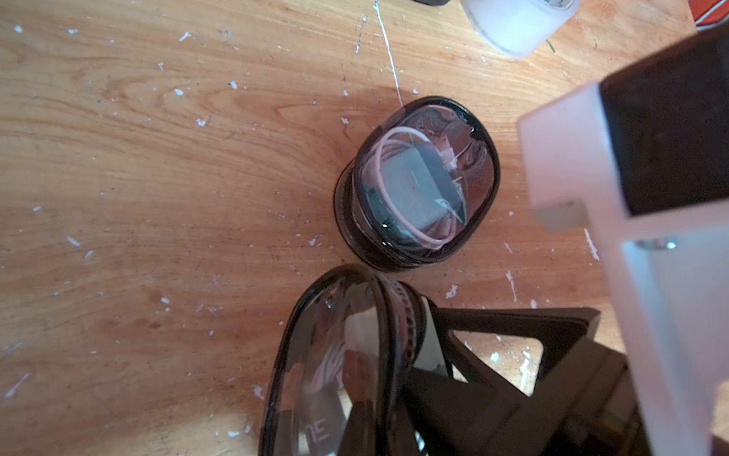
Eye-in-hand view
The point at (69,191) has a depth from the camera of 14.9cm.
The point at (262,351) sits 16.0cm from the camera.
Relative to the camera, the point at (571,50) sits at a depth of 32.6cm.
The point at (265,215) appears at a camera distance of 17.6cm.
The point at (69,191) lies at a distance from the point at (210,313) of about 7.6cm.
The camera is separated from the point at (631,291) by 6.6cm.
